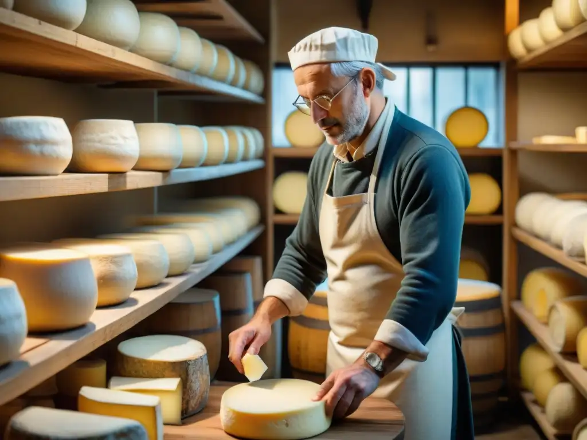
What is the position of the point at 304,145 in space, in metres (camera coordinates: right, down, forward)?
(0.06, -0.45, 4.67)

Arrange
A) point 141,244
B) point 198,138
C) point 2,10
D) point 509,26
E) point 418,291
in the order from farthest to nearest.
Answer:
point 509,26, point 198,138, point 141,244, point 418,291, point 2,10

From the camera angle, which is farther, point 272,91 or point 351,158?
point 272,91

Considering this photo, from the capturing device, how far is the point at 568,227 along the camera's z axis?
3.29 m

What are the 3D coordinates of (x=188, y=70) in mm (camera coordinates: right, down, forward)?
(-387, -555, 2885)

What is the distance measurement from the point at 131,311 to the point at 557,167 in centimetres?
355

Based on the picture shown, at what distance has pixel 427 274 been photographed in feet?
6.15

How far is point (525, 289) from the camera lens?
4.23 meters

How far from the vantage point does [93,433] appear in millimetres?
1286

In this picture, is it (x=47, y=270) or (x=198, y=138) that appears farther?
(x=198, y=138)

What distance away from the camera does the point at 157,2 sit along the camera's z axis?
309 centimetres

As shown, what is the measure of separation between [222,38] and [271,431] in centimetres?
318

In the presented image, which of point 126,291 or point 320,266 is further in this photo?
point 320,266

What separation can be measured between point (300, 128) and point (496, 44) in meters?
1.34

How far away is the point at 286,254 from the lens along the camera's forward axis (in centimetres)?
239

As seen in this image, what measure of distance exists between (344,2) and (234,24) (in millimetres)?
1300

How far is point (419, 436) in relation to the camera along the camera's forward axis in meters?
2.17

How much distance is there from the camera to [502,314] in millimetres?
3857

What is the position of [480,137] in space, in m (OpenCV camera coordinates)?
(1.10, -0.49, 4.57)

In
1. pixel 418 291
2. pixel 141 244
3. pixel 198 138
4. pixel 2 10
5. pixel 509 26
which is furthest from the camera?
pixel 509 26

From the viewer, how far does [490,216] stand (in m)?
4.56

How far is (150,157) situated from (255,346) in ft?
2.40

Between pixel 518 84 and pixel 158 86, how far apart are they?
2675 mm
